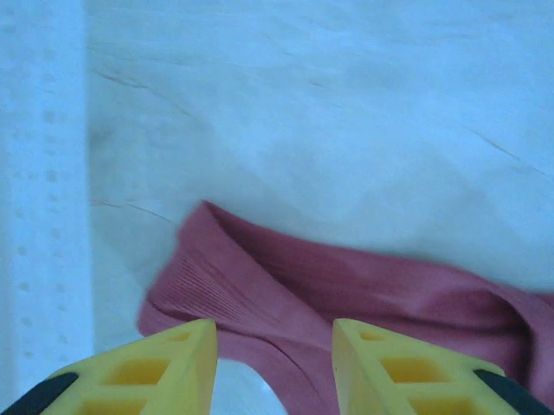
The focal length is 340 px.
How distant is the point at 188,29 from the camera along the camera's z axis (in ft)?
0.521

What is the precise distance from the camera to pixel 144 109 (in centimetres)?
16.4

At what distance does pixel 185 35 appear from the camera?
0.522 ft

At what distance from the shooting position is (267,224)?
17.0 cm

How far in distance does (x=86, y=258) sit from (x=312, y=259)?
4.61 inches

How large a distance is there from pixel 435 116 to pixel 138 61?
14.4 cm

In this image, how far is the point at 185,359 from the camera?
6.7 cm

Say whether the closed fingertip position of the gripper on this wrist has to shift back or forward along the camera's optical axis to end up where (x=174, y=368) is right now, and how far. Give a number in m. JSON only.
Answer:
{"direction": "back", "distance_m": 0.028}

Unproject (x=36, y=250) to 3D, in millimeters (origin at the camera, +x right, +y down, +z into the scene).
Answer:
(-122, 22, 174)

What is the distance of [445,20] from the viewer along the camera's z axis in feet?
0.507

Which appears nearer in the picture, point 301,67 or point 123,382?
point 123,382

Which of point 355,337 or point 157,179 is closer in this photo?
point 355,337

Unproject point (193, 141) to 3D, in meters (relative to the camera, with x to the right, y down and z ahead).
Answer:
(-0.038, -0.033, 0.166)

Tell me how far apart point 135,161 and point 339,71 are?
0.355 feet

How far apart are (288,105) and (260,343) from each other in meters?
0.121

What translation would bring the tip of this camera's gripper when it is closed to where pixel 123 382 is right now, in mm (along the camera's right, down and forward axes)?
(-31, 0, -24)

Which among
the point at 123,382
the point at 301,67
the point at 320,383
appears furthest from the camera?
the point at 320,383

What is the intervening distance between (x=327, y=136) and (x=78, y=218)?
0.132 m

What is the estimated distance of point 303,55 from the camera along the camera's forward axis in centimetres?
15.9

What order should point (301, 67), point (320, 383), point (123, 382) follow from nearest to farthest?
point (123, 382) < point (301, 67) < point (320, 383)

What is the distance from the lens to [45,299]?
0.178 metres

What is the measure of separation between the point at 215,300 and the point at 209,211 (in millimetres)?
43

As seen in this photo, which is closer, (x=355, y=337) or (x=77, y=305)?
(x=355, y=337)

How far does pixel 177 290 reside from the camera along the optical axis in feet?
0.543

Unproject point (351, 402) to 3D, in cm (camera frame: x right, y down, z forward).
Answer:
(1.8, 4.3, 7.6)

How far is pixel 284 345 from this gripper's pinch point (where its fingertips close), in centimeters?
8.8

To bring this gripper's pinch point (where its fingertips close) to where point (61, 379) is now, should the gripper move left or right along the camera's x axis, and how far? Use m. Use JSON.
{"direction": "left", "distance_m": 0.039}
